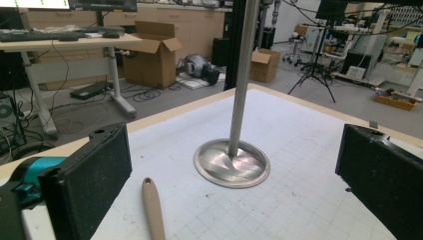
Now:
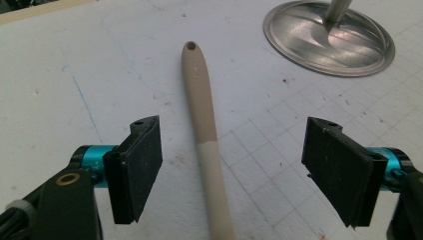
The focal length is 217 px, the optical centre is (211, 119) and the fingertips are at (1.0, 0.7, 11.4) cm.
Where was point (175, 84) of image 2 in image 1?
[137, 207]
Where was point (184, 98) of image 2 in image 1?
[144, 217]
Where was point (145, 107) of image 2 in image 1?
[118, 226]
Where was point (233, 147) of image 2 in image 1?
out of view
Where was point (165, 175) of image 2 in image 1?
out of view
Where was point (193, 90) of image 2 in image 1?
[149, 211]
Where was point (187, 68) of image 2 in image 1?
[145, 196]
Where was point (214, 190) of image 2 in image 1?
out of view
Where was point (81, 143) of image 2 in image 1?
out of view
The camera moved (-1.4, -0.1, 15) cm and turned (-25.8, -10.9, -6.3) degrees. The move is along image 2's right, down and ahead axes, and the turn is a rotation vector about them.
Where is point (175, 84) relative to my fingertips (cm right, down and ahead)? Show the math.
In image 1: (137, 207)
Lens distortion: small, but the shift is too small to rely on once the turn is undone
Depth by eye ~ 20.4 cm
Right of the camera = (x - centre x) * depth / focal length = (175 - 211) * 20.4 / 217 = -3.4 cm
Down from the camera = (y - centre y) * depth / focal length = (84 - 119) * 20.4 / 217 = -3.3 cm
Offset = (right, down, depth) - fingertips = (-3.4, -3.3, 20.4) - (1.0, 0.7, 11.4) = (-4.4, -4.0, 9.0) cm
Between the fingers? no
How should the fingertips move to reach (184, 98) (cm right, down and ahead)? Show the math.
In image 1: (144, 217)
Lens distortion: small
Without the rotation = (144, 217) rotated by (25.8, 10.9, 6.3) degrees = (187, 107)
Parallax in y = 107 - 98 = 9 px, too small to triangulate
Depth by eye ~ 19.5 cm
Right of the camera = (x - centre x) * depth / focal length = (184 - 211) * 19.5 / 217 = -2.4 cm
Down from the camera = (y - centre y) * depth / focal length = (98 - 119) * 19.5 / 217 = -1.9 cm
Offset = (right, down, depth) - fingertips = (-2.4, -1.9, 19.5) - (1.0, 0.7, 11.4) = (-3.4, -2.6, 8.1) cm
Between the fingers? no
